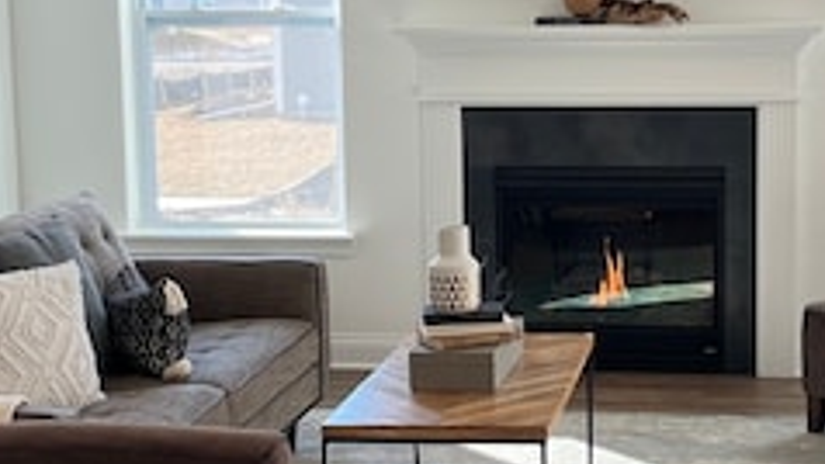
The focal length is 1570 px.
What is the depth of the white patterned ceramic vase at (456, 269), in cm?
421.5
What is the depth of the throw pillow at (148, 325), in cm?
441.0
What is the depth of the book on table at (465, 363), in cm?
394.1
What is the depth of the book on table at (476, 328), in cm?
415.6
